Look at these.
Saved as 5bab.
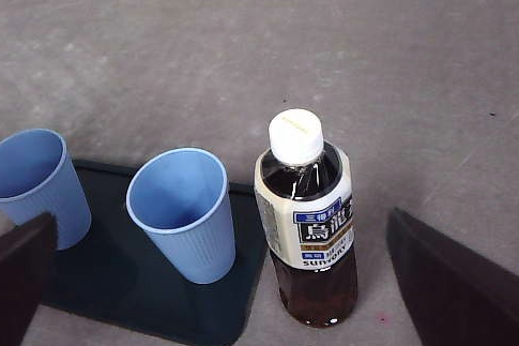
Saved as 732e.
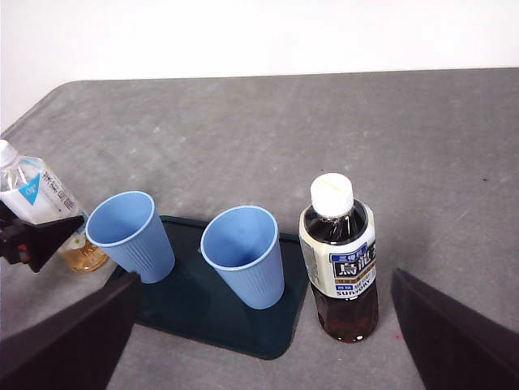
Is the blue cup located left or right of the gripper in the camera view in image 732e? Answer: left
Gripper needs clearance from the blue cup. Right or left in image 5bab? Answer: right
